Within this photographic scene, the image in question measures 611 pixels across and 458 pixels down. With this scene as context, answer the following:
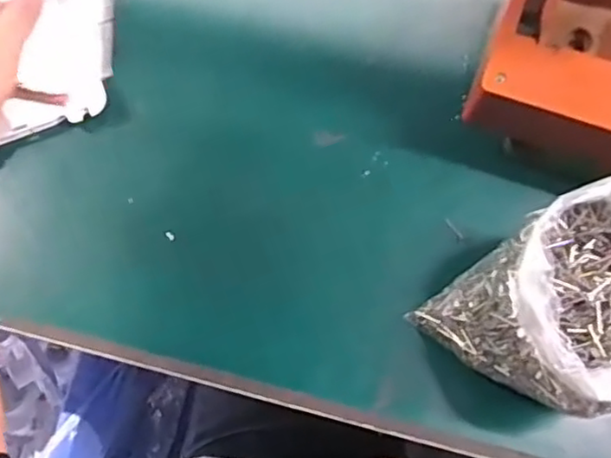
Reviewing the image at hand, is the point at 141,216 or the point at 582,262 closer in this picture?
the point at 582,262

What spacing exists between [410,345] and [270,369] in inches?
3.67

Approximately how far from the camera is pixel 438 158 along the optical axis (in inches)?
18.59

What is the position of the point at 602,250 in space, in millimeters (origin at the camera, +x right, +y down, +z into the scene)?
(169, 14, 398)

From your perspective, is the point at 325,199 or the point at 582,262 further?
the point at 325,199

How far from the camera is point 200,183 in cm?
45.7

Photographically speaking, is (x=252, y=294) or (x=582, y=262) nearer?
(x=582, y=262)

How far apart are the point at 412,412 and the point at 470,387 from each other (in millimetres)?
41

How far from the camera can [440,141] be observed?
475 millimetres

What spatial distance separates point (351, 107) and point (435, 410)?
215 millimetres

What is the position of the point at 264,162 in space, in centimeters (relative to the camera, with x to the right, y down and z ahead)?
(-3.0, -4.6, 46.3)

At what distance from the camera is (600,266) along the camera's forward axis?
0.40 metres

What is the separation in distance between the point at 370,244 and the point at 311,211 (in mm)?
46

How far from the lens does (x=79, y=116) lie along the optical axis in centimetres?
46.1

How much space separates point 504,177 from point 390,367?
0.15 m

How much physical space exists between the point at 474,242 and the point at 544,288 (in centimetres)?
9.6

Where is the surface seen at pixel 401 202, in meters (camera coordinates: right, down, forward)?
(0.065, -0.017, 0.464)

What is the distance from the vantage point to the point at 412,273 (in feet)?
1.48

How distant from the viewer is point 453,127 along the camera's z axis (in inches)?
18.73

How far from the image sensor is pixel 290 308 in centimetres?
44.4

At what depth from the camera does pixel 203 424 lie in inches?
23.21
